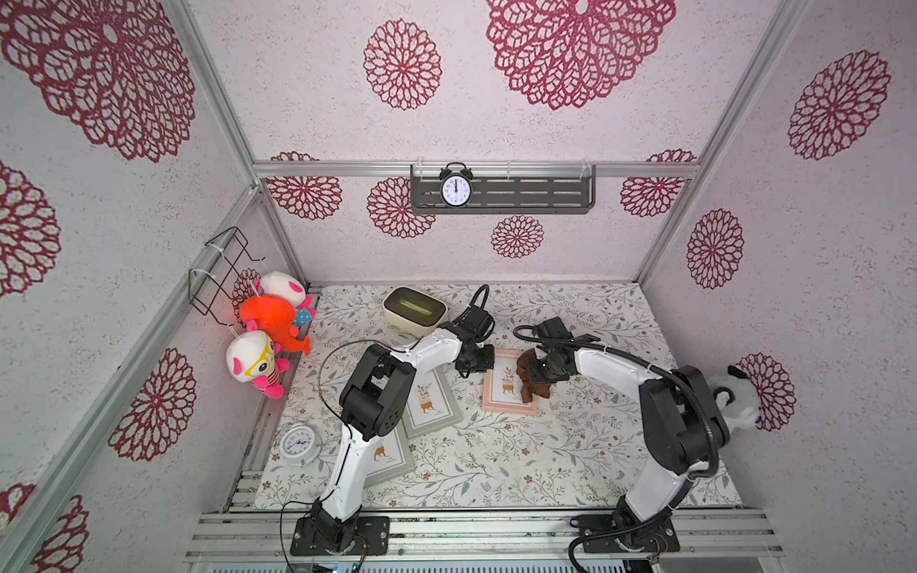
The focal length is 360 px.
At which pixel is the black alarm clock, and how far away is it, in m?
(456, 179), 0.906 m
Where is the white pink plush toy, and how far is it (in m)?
(282, 285), 0.958 m
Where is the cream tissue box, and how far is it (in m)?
(406, 311), 1.079 m
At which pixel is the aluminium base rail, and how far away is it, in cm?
(730, 535), 77.1 cm
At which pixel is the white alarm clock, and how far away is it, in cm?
(301, 444), 84.6 cm
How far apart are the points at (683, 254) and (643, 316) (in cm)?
21.8
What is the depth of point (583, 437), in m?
0.896
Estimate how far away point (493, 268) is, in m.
1.245
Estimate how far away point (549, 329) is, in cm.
78.1
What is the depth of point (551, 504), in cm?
79.9
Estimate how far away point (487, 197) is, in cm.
95.9
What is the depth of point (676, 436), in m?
0.482
